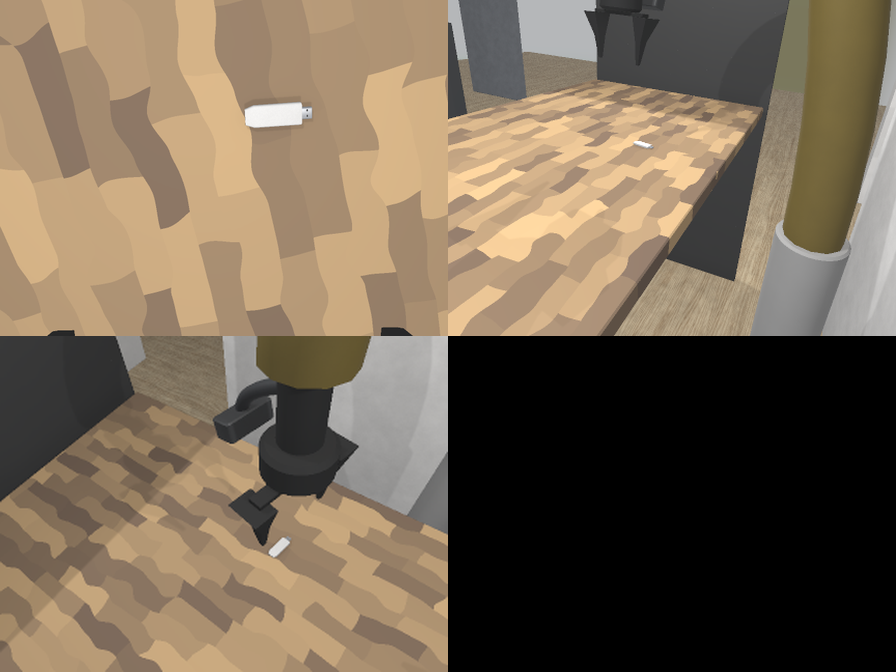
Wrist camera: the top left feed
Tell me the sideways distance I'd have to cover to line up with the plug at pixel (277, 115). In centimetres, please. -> 3.4 cm right, more or less.
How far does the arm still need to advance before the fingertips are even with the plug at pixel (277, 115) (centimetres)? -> Close to 15.8 cm.
